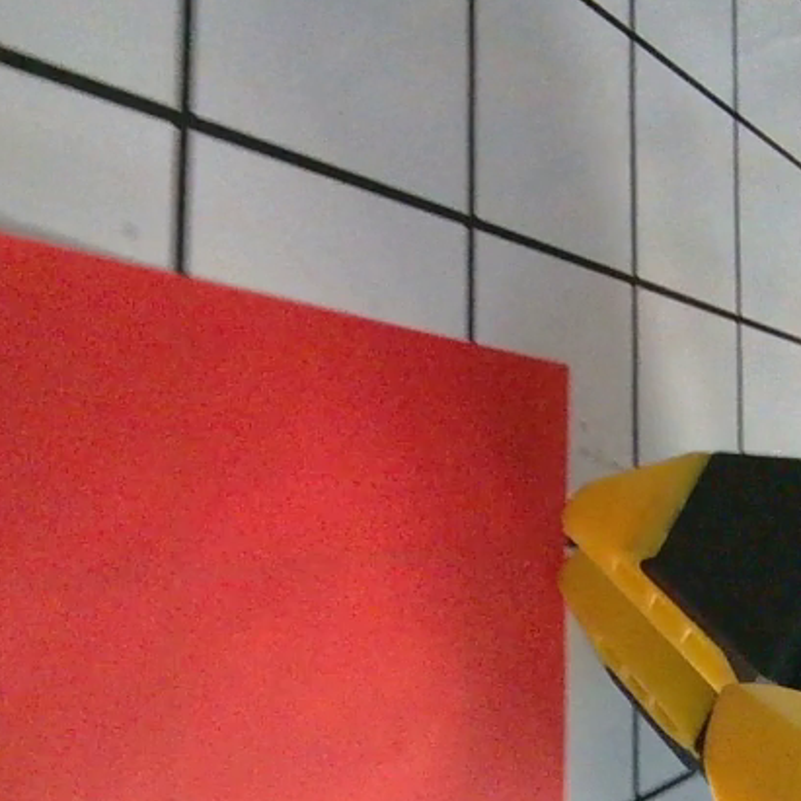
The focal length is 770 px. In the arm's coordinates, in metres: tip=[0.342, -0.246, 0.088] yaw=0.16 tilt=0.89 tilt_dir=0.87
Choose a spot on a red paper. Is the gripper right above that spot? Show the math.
Red paper: at (256, 610)
Spot straight below the gripper: (72, 633)
Gap right in the image ≈ 0.044 m
Gap up in the image ≈ 0.000 m
Image right, in the arm's axes = (cos(yaw), sin(yaw)) = (cos(0.16), sin(0.16)) = (0.987, 0.159)
Image up, in the arm's axes = (-sin(yaw), cos(yaw)) = (-0.159, 0.987)
Move = gap right × image right + gap up × image up = 0.044 × (0.987, 0.159) + 0.000 × (-0.159, 0.987) = (0.043, 0.007) m
Goal = tip + move = (0.342, -0.246) + (0.043, 0.007) = (0.385, -0.239) m
Length of the move = √(0.043² + 0.007²) = 0.044 m
Lined up (within 0.02 m)? 0.044 ≥ 0.02, so no
